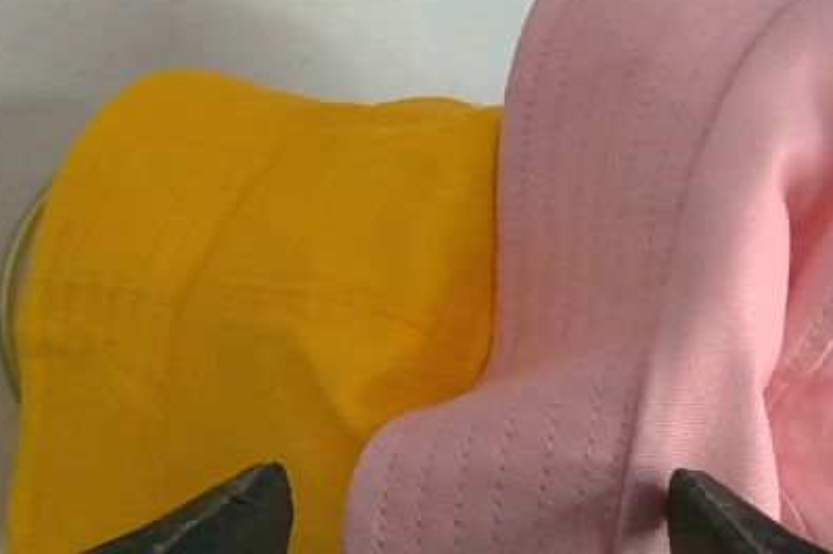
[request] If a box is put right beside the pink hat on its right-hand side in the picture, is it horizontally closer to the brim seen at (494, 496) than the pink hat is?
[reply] no
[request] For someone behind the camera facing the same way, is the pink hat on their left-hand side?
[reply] no
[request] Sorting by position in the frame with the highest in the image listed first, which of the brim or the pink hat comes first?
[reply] the pink hat
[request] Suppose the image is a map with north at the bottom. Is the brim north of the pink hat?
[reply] yes
